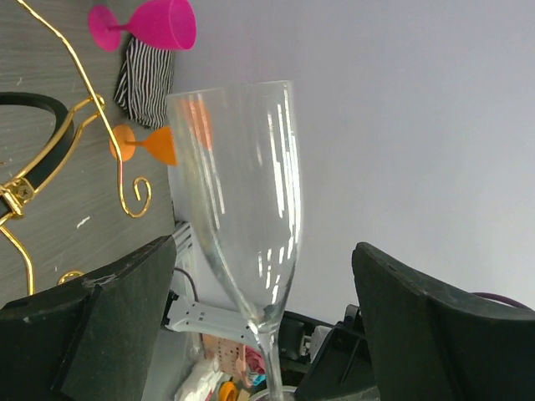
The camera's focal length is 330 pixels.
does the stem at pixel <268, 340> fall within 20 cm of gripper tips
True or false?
true

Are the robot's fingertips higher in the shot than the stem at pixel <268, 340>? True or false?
true

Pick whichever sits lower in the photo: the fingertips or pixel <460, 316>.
pixel <460, 316>

